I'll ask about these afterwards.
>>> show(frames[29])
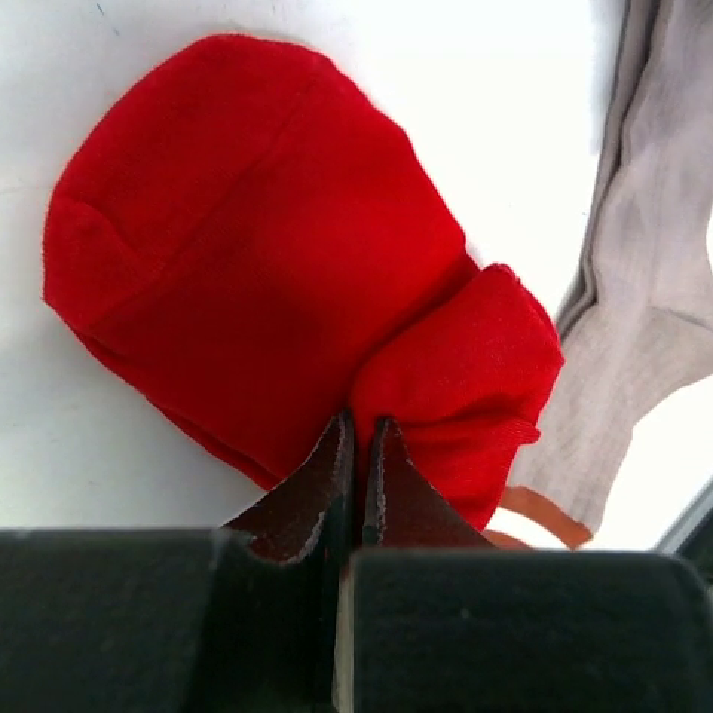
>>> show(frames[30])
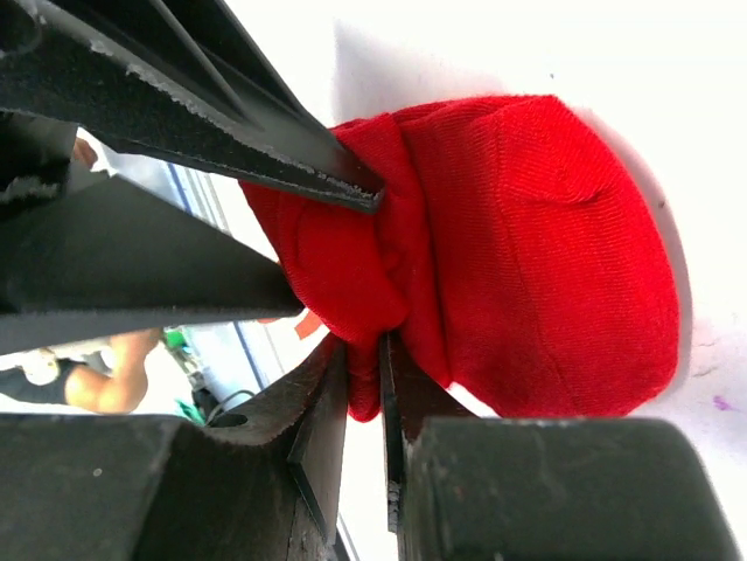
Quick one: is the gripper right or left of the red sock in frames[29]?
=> Right.
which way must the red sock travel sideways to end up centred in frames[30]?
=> Left.
